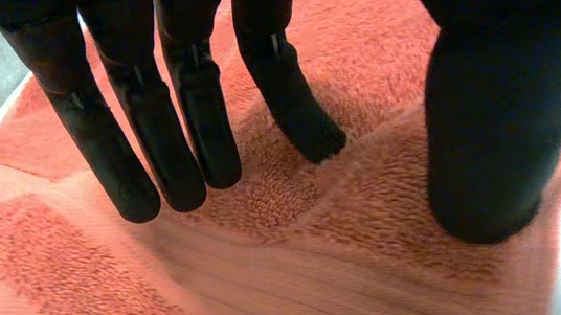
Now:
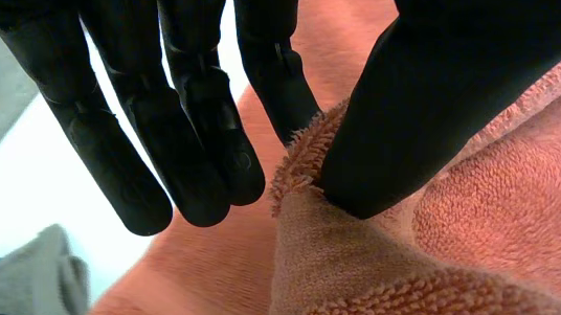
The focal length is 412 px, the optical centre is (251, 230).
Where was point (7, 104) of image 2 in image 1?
[13, 64]
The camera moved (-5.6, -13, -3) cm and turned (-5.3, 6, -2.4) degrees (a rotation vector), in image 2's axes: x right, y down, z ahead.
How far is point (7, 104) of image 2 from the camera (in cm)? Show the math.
Same point in image 1: (13, 64)
Lens distortion: small
With the camera's turn undone = (13, 64) rotated by (5.3, -6, 2.4) degrees = (-53, -8)
Parallax in y = -8 - 104 = -112 px
Pixels from centre = -8 - 230 = -238 px
Depth = (focal length * move down - pixels from centre * move ahead) / parallax = (412 * (-13) - (-238) * (-3)) / (-112) = (-5356 - 714) / (-112) = -6070 / (-112) = 54.2 cm
